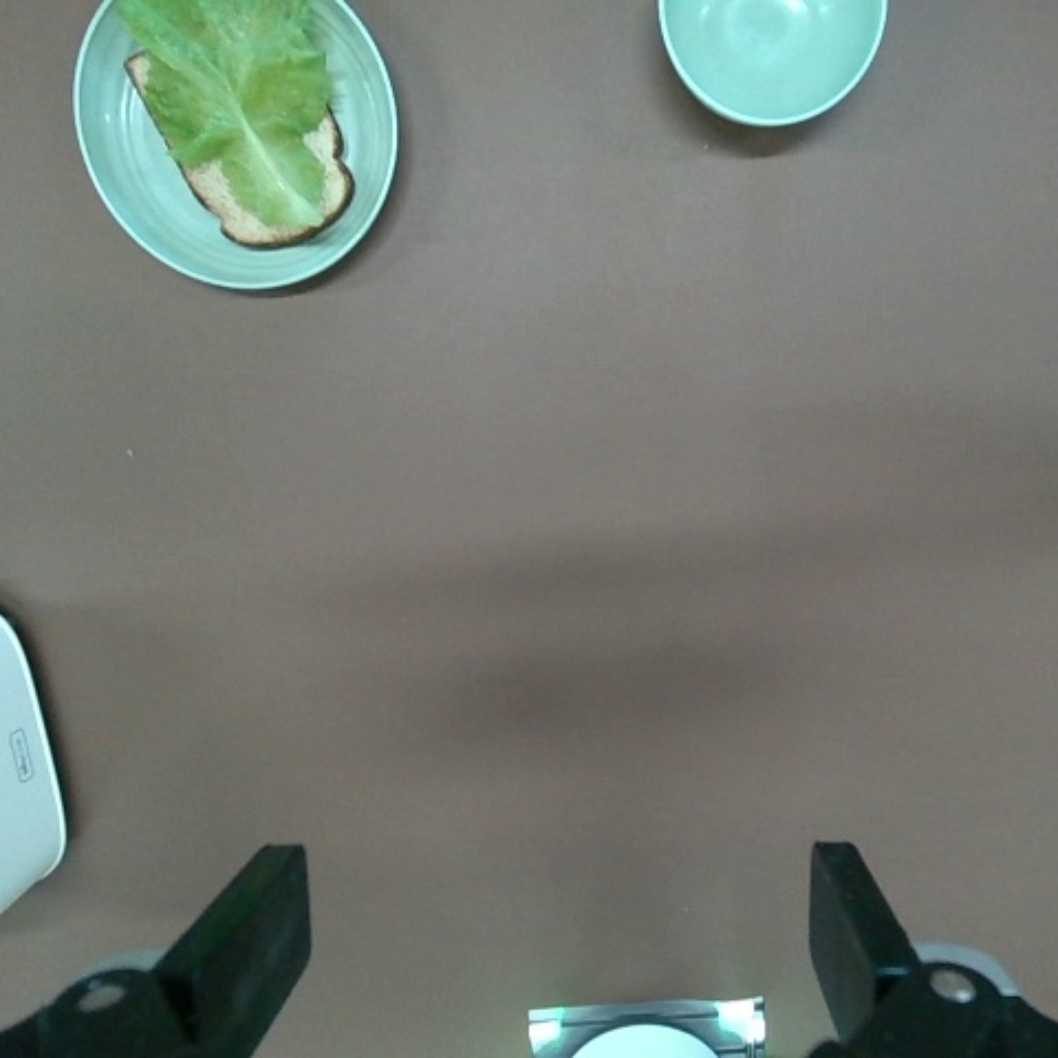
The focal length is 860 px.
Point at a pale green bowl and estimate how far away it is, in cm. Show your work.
Pixel: (763, 60)
Edges: (673, 62), (871, 62)
Size in pixels = 871 - 673 = 198 px
Physical size ≈ 11.9 cm
Distance = focal length × physical size / size in pixels = 860 × 11.9 / 198 = 51.7 cm
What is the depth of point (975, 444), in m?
0.606
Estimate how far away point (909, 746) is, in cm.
65.5
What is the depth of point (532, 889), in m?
0.676
